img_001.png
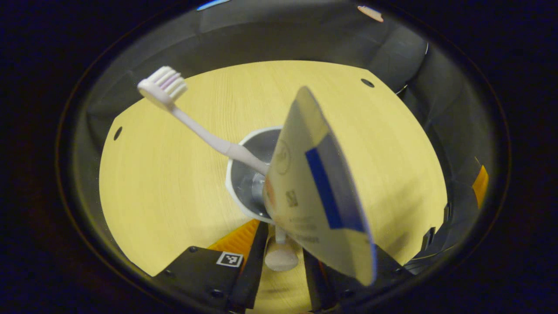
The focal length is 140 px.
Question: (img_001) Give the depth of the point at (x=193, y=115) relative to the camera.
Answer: 25.4 centimeters.

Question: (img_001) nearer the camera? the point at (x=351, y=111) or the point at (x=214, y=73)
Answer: The point at (x=351, y=111).

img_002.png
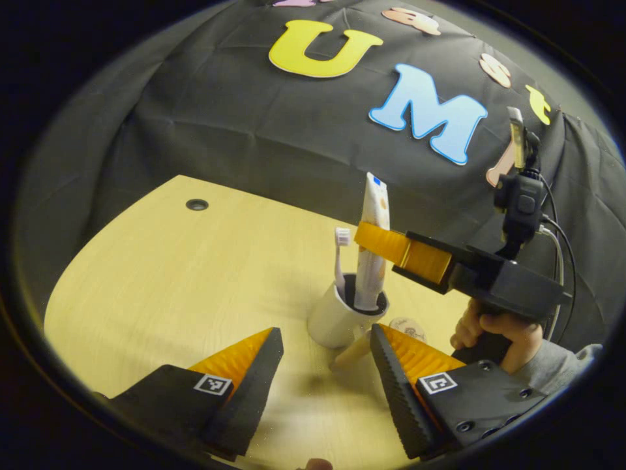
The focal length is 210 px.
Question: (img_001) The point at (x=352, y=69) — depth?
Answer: 38.3 centimeters.

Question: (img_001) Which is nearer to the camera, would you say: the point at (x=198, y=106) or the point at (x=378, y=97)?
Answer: The point at (x=198, y=106).

